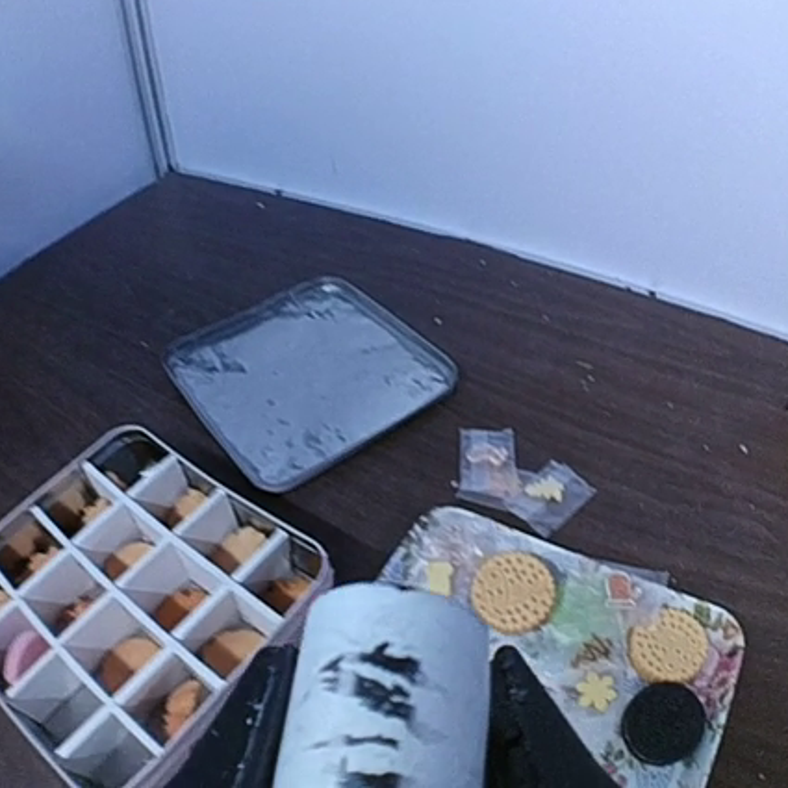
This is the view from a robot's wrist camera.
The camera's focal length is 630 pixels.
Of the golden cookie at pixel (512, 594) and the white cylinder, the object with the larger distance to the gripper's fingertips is the golden cookie.
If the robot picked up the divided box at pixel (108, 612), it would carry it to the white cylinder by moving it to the right in the frame.
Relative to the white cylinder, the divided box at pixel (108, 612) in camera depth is farther.
